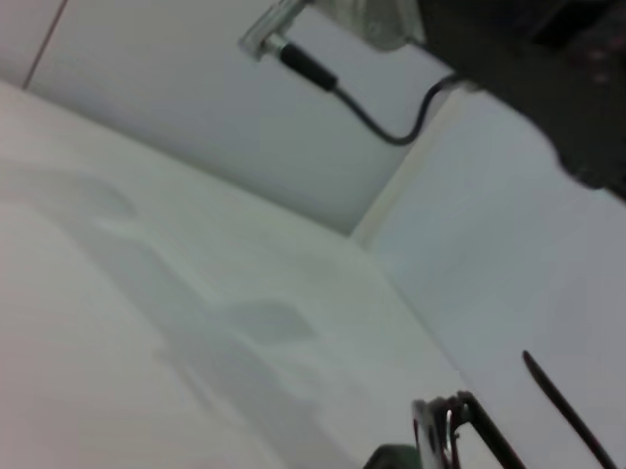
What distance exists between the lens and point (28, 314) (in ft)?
1.158

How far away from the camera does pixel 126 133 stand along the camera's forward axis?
0.636 metres

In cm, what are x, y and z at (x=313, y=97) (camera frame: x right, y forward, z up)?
(0.1, 68.6, 13.6)

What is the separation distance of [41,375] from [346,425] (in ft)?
0.658

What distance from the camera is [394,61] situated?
692 millimetres

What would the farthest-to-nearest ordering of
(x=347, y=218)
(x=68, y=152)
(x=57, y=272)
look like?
(x=347, y=218)
(x=68, y=152)
(x=57, y=272)

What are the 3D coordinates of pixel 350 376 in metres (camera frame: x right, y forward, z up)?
(0.028, 0.506, -0.105)

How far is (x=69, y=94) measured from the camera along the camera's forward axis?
0.597m

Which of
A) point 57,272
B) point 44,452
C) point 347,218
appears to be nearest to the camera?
point 44,452

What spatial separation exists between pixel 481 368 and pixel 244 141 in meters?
0.314

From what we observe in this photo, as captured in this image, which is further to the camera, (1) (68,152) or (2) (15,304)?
(1) (68,152)

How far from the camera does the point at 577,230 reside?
1.973ft

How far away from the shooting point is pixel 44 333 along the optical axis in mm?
348

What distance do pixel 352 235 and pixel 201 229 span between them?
0.277 m

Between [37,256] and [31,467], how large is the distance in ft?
0.491

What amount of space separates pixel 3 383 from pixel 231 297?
207mm

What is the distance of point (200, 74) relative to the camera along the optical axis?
63.0cm

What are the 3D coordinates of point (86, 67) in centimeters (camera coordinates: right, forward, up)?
(-19.3, 59.0, 14.3)

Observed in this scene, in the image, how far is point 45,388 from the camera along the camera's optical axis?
32.0cm

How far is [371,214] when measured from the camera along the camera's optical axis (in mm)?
805

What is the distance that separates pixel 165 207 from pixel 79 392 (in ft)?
0.809

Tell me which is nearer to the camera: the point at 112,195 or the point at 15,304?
the point at 15,304

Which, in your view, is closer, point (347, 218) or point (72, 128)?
point (72, 128)
